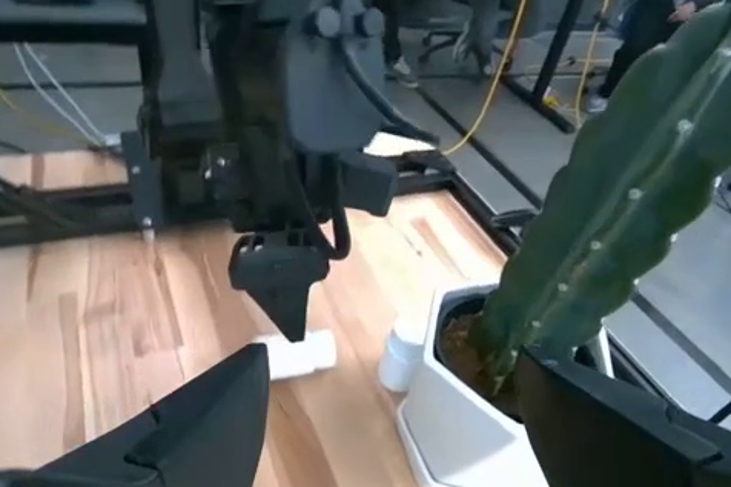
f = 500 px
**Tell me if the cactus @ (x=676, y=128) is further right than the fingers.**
yes

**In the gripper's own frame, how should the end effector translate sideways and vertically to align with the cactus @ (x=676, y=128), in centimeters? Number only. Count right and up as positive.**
12.9, 4.1

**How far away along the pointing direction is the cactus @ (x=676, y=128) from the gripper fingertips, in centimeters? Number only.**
12.6

